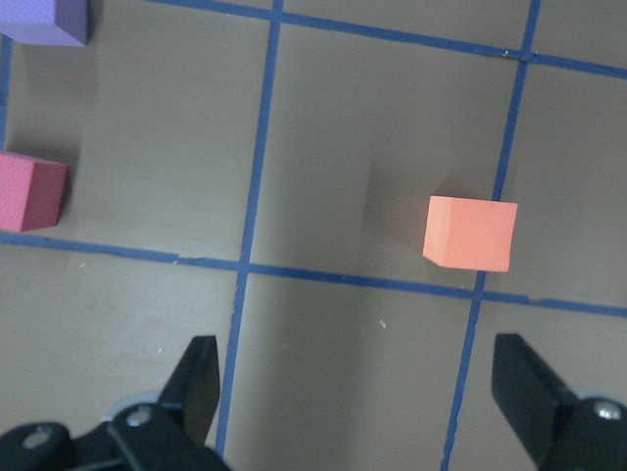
If the orange block seen at (468, 231) were knocked directly away from the pinkish-red block seen at (31, 182), would it slide toward the left or right edge of the picture?
1) left
2) right
Answer: 2) right
Would turning the camera left reduce the error in centring the orange block seen at (468, 231)?
1) no
2) yes
Answer: 1) no
If the centre marker had to be moved to sit on the purple block seen at (31, 22), should the marker go left or right?
1) right
2) left
Answer: 2) left
